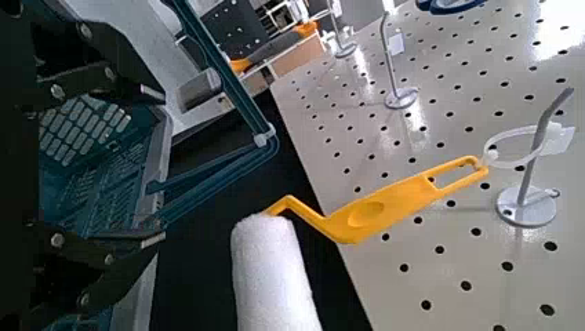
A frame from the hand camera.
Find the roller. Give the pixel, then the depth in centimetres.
273,269, 16.2 cm
